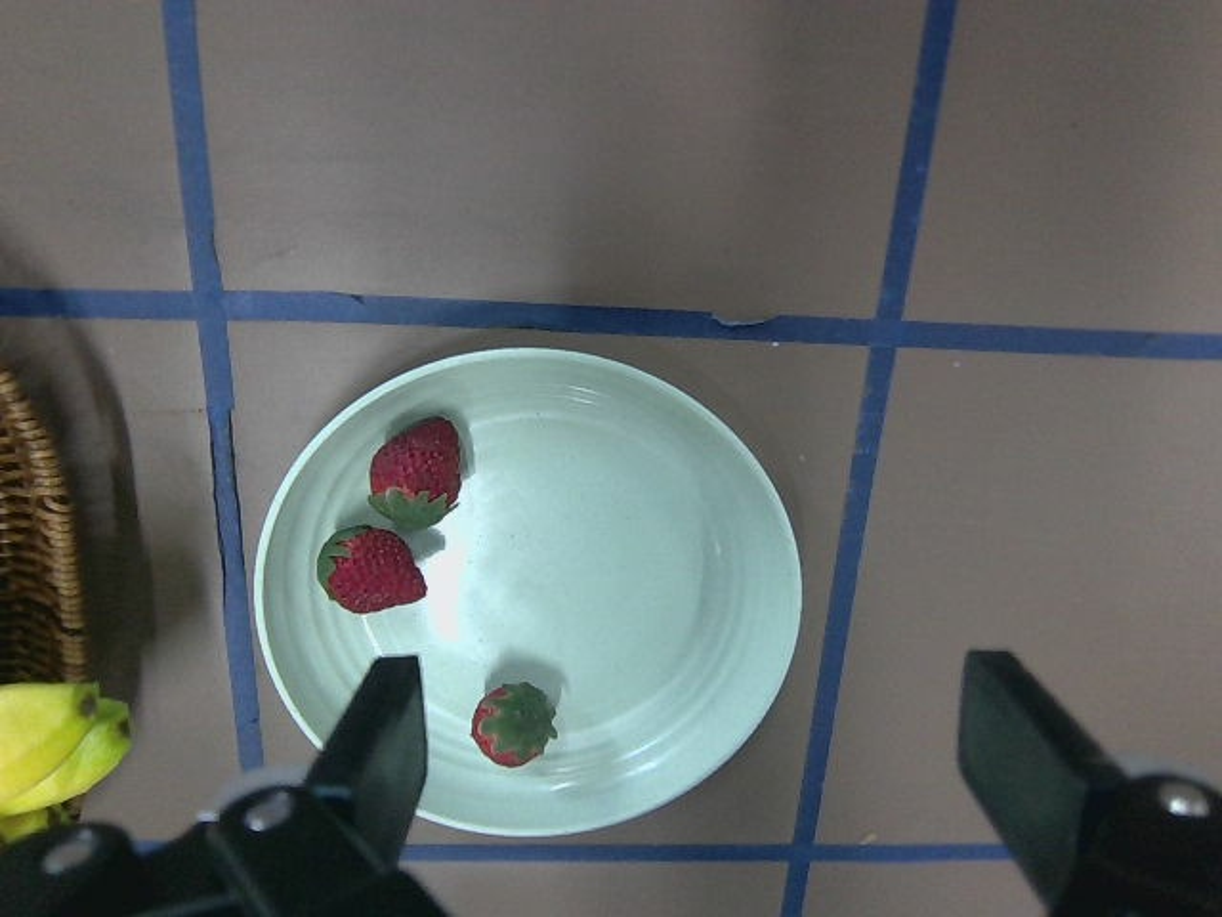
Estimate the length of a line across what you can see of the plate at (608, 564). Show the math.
Physical span ≈ 19.5 cm
Edges: (313, 442), (747, 736)
Span in pixels = √((747 − 313)² + (736 − 442)²) = 524 px
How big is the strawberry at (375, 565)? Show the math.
Physical span ≈ 3.2 cm
Edges: (319, 580), (411, 557)
Span in pixels = √((411 − 319)² + (580 − 557)²) = 95 px
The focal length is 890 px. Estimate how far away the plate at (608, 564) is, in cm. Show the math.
Depth = focal length × physical span / span in pixels = 890 × 19.5 / 524 = 33.1 cm
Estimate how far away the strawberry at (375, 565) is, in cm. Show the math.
Depth = focal length × physical span / span in pixels = 890 × 3.2 / 95 = 30.0 cm
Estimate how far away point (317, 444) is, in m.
0.297
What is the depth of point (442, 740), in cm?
36.0
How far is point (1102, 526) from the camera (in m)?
0.354
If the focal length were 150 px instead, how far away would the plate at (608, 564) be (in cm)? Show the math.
Depth = focal length × physical span / span in pixels = 150 × 19.5 / 524 = 5.6 cm
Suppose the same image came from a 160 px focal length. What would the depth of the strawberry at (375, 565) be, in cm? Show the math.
Depth = focal length × physical span / span in pixels = 160 × 3.2 / 95 = 5.4 cm
